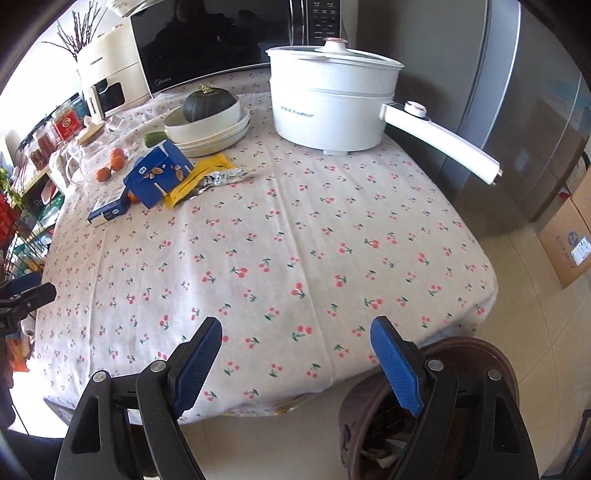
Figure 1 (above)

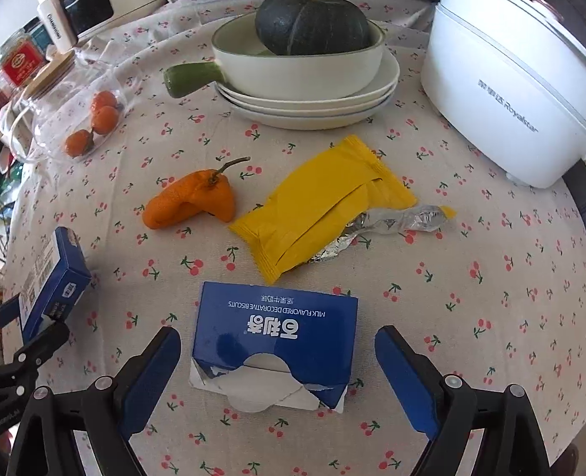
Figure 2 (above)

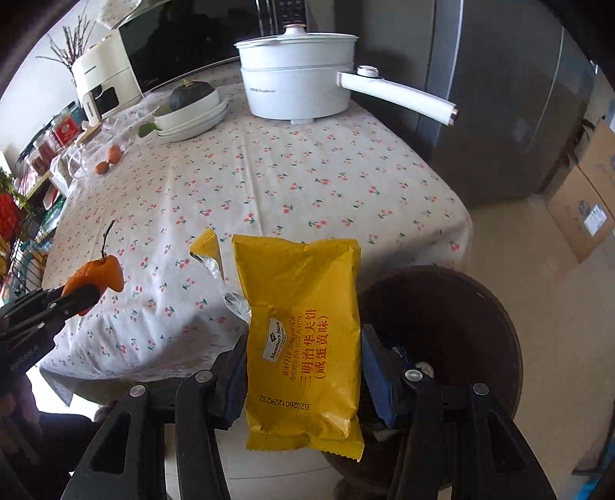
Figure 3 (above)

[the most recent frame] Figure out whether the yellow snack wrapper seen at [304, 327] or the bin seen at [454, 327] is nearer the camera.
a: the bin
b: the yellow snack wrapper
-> b: the yellow snack wrapper
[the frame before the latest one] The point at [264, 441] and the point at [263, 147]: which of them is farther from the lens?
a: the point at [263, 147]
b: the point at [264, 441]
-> a: the point at [263, 147]
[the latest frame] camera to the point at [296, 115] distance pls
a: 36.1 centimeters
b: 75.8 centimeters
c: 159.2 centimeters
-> a: 36.1 centimeters
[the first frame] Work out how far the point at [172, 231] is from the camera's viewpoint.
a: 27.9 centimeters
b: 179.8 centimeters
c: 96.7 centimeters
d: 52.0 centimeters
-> a: 27.9 centimeters
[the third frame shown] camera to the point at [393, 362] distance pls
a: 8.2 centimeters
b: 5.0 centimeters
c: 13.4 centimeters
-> a: 8.2 centimeters
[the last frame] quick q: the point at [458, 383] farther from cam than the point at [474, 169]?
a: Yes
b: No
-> b: No
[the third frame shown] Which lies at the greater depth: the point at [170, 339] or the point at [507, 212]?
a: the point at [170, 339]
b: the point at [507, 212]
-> b: the point at [507, 212]
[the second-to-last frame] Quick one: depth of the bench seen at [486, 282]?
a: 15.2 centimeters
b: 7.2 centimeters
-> a: 15.2 centimeters
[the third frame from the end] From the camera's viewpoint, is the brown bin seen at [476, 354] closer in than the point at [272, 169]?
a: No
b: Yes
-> b: Yes
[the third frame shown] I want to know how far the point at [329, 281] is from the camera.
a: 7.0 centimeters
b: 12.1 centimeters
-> b: 12.1 centimeters
